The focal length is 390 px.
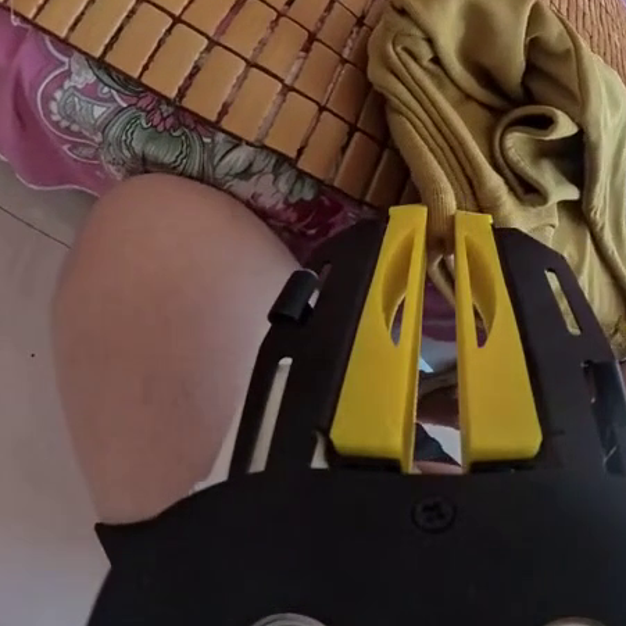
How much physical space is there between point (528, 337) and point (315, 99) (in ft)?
0.61

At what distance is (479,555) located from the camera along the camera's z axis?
0.05 meters

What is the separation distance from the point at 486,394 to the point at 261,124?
182mm

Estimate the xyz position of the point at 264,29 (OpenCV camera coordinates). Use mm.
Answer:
(-38, -152, 185)

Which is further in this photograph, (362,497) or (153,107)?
(153,107)

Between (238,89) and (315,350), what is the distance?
0.17m

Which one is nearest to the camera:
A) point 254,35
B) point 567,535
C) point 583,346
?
point 567,535

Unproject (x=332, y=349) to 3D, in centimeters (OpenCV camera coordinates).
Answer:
(0.4, 0.7, 8.3)

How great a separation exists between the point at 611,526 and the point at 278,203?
22.2cm

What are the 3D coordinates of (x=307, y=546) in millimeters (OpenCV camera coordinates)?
(-3, 34, 55)

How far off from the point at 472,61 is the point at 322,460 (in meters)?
0.23

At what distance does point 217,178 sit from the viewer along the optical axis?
8.60 inches

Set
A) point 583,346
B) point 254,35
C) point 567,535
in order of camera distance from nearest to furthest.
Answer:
point 567,535 < point 583,346 < point 254,35

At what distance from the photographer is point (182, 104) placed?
0.598ft

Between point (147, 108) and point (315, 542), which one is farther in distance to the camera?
point (147, 108)

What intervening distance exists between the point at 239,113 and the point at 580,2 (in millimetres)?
637

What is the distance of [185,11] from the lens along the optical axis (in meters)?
0.17

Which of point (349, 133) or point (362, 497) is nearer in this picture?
point (362, 497)

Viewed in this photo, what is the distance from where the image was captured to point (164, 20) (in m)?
0.17

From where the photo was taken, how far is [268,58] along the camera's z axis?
188 mm

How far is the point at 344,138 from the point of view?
0.21m

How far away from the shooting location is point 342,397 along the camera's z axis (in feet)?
0.25

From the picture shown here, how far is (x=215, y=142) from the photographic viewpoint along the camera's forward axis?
0.678 ft
